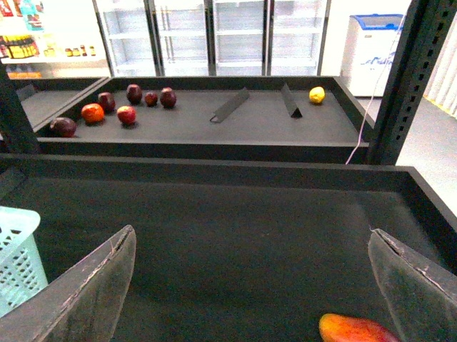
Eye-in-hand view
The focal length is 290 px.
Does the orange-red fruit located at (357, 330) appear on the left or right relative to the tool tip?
Right
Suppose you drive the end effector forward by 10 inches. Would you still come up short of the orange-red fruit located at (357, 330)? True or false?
False
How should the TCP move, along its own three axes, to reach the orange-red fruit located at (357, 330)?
Right by 7.4 inches, down by 13.9 inches and forward by 7.1 inches
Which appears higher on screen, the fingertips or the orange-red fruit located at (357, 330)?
The fingertips
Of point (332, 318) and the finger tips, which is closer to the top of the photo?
The finger tips
